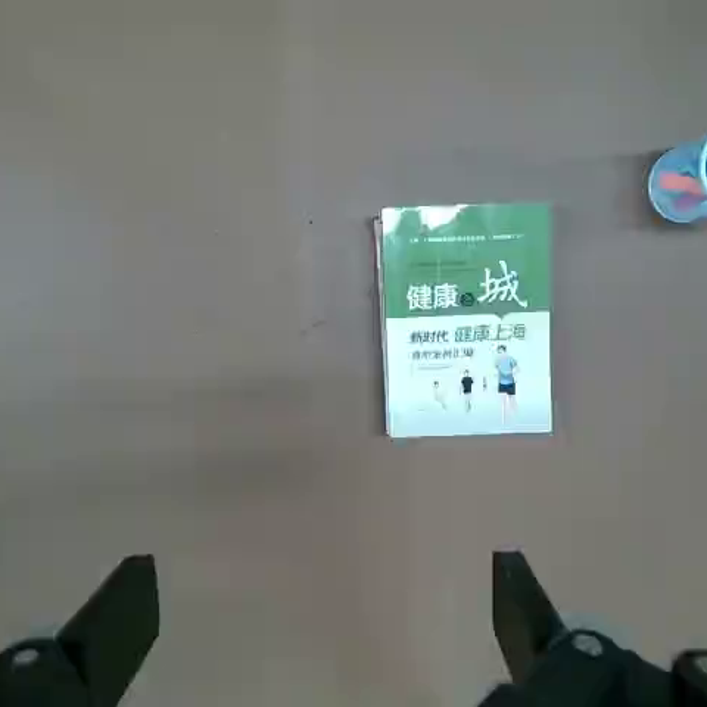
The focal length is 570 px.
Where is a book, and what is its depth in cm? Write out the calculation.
Position in the image: (466, 298)
Edges: (462, 204), (469, 434)
Size in the image = sqrt((469 - 462)**2 + (434 - 204)**2) = 230 px
Real size ~ 24.0 cm
Distance = focal length * real size / size in the image = 570 * 24.0 / 230 = 59.5 cm
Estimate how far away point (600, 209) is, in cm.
62.7
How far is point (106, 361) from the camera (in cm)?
63.7
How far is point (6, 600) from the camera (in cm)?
66.5
